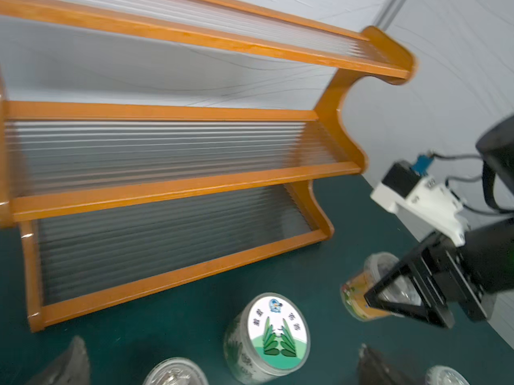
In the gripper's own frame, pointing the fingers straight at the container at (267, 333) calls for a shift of 2in to the right and 7in down.
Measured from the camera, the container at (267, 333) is 12in away.
